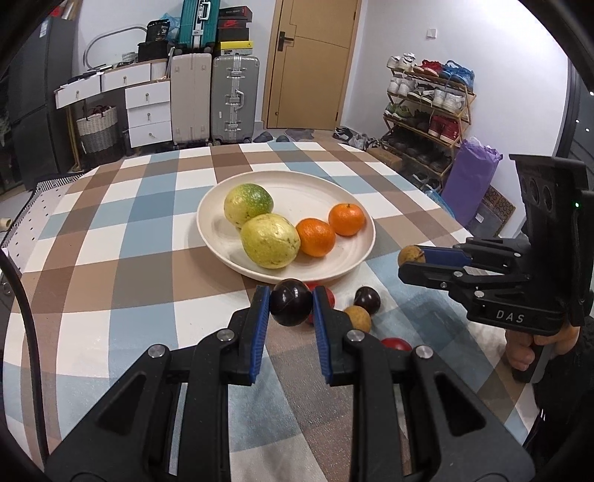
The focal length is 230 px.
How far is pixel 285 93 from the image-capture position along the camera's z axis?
2.33 metres

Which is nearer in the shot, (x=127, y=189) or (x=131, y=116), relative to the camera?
(x=127, y=189)

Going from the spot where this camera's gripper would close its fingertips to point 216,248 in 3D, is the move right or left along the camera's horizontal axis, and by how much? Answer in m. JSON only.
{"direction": "left", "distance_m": 0.088}

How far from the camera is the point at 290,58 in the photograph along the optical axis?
6.686ft

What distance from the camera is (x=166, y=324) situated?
188mm

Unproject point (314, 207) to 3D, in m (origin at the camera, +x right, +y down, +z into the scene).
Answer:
(0.038, -0.042, 0.367)

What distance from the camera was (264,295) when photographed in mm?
111

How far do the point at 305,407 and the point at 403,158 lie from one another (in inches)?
85.66

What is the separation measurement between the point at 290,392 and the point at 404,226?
331 mm

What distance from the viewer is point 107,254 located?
0.761 ft

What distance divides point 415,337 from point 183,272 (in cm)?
27.1

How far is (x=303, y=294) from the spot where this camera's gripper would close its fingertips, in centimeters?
0.9

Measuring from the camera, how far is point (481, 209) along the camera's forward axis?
4.397 feet

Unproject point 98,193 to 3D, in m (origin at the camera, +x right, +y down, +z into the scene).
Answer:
(-0.389, -0.081, 0.335)

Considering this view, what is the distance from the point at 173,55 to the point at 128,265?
2.04 meters

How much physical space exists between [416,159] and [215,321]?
204.4 centimetres

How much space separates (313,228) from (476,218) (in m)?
1.86

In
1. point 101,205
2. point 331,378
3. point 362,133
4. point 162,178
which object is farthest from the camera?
point 362,133

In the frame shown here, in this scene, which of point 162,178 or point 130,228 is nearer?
point 130,228

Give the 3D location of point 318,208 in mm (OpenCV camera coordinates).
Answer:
(44, -40, 367)

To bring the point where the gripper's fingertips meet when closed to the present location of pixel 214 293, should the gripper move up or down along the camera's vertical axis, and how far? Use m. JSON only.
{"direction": "down", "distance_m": 0.029}

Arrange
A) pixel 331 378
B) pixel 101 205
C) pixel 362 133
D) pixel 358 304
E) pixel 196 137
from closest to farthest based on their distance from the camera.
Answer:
pixel 331 378 → pixel 358 304 → pixel 101 205 → pixel 196 137 → pixel 362 133

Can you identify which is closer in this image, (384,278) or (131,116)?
(384,278)

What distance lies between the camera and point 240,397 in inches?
5.86

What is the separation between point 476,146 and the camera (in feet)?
3.81

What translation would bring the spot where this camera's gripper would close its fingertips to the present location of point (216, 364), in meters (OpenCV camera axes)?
(-0.024, 0.008, -0.068)

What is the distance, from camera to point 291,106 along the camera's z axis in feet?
8.14
